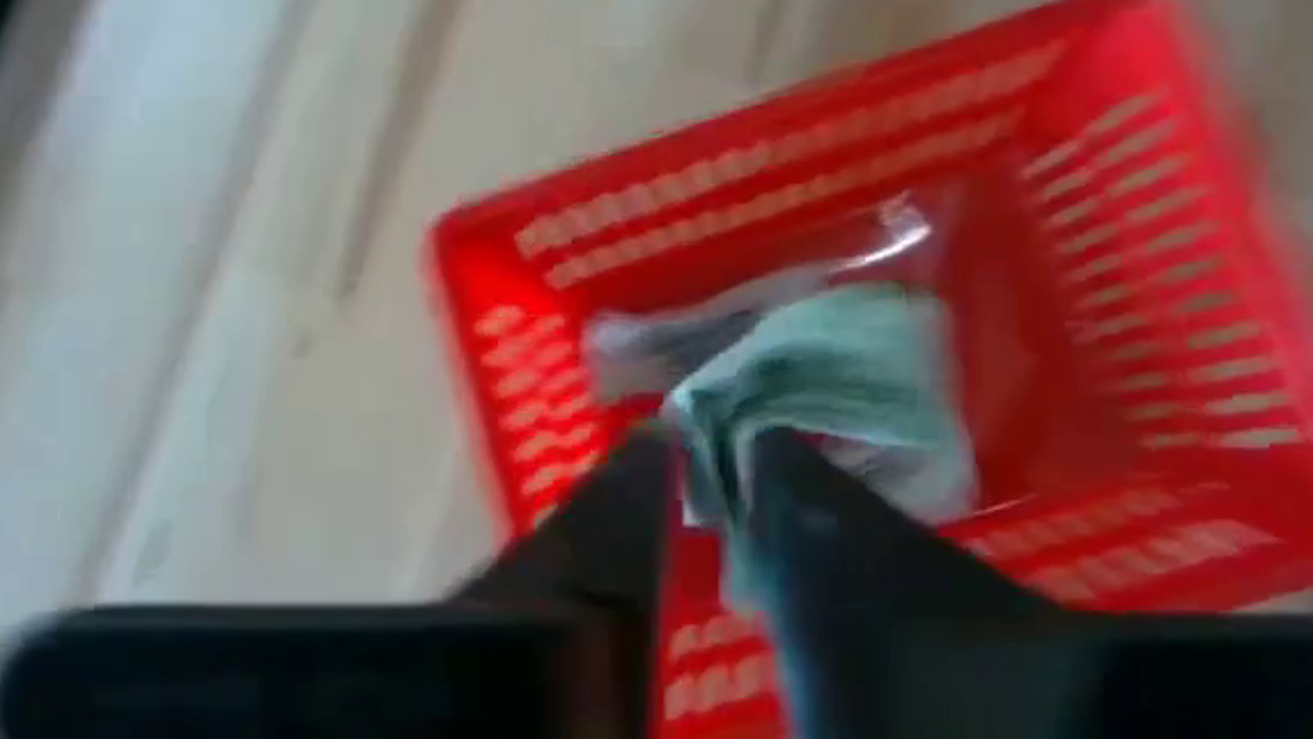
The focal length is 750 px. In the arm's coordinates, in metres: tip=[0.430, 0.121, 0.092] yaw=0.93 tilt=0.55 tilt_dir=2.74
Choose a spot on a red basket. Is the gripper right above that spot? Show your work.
Red basket: pixel (1178, 450)
Where the gripper would land: (738, 468)
Offset right in the picture ≈ 0.099 m
Offset up in the picture ≈ 0.003 m
Picture right, in the arm's axes = (cos(yaw), sin(yaw)) = (cos(0.93), sin(0.93)) = (0.598, 0.802)
Picture up, in the arm's axes = (-sin(yaw), cos(yaw)) = (-0.802, 0.598)
Move = offset right × picture right + offset up × picture up = 0.099 × (0.598, 0.802) + 0.003 × (-0.802, 0.598) = (0.057, 0.081) m
Target = tip + move = (0.430, 0.121) + (0.057, 0.081) = (0.487, 0.202) m
Length of the move = √(0.057² + 0.081²) = 0.099 m
Lined up (within 0.02 m)? 0.099 ≥ 0.02, so no
